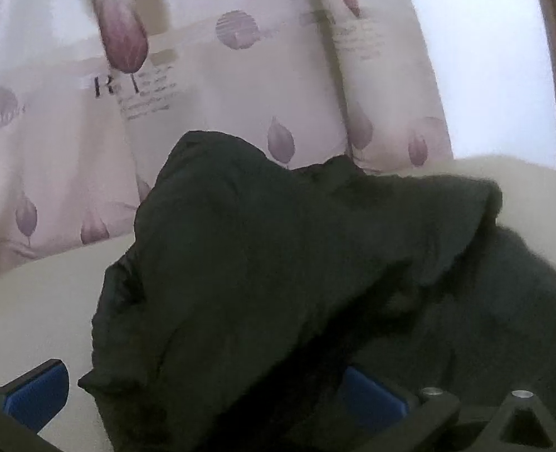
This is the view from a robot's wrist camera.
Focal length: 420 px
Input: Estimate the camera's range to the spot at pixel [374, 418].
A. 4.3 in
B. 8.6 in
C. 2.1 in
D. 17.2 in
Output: A
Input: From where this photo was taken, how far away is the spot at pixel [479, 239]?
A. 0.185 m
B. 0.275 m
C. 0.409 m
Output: C
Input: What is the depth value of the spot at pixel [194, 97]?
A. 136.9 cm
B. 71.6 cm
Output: B
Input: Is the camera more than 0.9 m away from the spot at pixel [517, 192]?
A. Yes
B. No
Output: B
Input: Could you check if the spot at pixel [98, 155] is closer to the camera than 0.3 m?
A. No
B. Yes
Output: A
